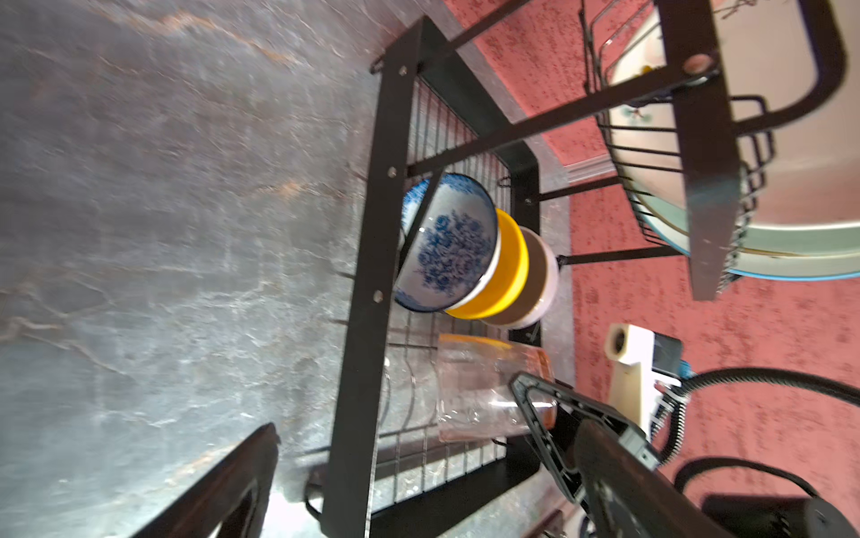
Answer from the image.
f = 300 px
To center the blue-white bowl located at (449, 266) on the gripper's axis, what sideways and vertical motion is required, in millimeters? Right 26 millimeters; down 45 millimeters
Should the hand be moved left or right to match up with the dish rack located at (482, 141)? Right
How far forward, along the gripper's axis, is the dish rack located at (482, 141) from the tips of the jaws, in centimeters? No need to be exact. Around 15 centimeters
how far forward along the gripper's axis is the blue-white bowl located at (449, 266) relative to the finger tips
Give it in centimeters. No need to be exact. Around 21 centimeters
